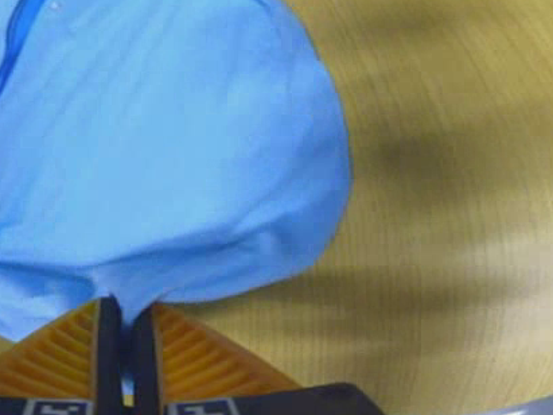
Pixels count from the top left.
Query: How far is the spot at <298, 166> from where the picture was taken?
Result: 21.0 centimetres
Query: Estimate depth: the shirt @ <135, 127>.
Result: 24.0 centimetres
Query: Guess how far the spot at <334, 8> is from the lens.
Result: 21.5 centimetres
Query: So is the spot at <53, 42> further from the camera than 10 centimetres, would you say? Return a boolean.
Result: true
Query: Find the distance between the spot at <381, 34> and the camera.
Result: 20.4 centimetres
